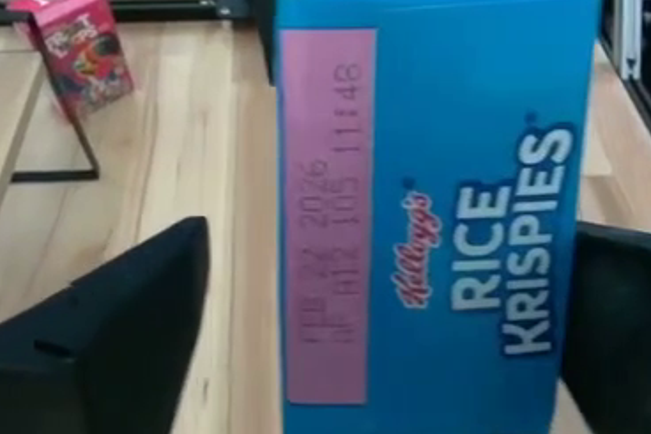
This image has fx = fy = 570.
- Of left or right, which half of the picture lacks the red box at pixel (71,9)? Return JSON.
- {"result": "right"}
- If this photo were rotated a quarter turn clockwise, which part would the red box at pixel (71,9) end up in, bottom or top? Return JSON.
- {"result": "top"}
